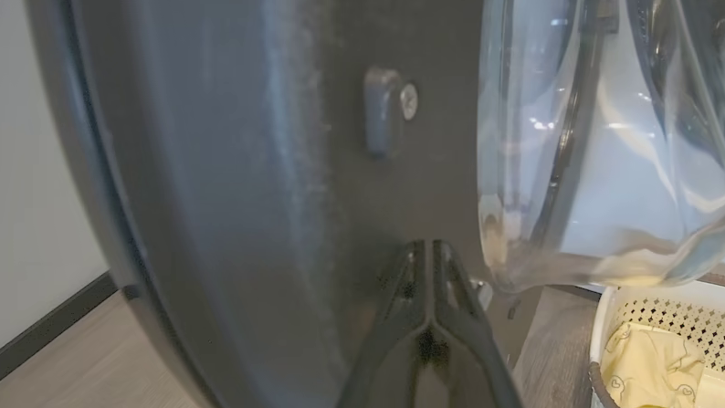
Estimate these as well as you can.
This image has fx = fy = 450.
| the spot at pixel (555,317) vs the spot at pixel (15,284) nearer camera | The spot at pixel (555,317). |
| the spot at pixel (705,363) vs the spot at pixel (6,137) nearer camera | The spot at pixel (705,363). |
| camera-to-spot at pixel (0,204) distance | 0.70 meters. |
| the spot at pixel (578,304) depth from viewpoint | 0.65 meters. |
